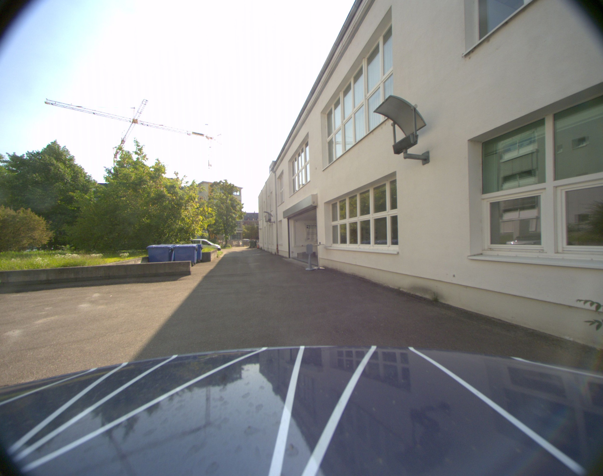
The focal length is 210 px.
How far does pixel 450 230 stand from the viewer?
4.10 metres

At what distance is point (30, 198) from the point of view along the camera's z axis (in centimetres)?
2166

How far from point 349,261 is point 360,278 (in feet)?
2.81

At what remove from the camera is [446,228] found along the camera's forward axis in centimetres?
418

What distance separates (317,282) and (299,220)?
9604 millimetres

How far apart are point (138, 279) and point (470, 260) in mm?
10212

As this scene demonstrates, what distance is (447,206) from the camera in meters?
4.13

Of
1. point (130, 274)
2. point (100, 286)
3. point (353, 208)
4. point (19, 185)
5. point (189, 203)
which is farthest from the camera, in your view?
point (19, 185)

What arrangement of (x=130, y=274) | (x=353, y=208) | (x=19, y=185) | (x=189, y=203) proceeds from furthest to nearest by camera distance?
(x=19, y=185) > (x=189, y=203) > (x=353, y=208) > (x=130, y=274)

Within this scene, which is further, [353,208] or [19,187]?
[19,187]

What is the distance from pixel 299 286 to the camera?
7.12 meters

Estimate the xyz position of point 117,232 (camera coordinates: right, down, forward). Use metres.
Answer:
(-12.55, -0.54, 14.35)

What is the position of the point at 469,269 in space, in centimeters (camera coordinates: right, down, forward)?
(297, 52, 376)

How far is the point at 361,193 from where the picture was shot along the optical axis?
24.5 ft

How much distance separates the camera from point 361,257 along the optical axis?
23.2 feet

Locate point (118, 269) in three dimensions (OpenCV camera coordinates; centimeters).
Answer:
(-686, 109, 788)

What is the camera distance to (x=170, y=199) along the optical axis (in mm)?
16311

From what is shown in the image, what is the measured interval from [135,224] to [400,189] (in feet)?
56.8

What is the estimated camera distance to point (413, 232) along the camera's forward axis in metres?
4.95

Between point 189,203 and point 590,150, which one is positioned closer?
point 590,150

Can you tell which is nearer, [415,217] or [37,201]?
[415,217]

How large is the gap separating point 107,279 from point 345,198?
9368mm

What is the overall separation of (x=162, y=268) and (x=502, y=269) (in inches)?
396
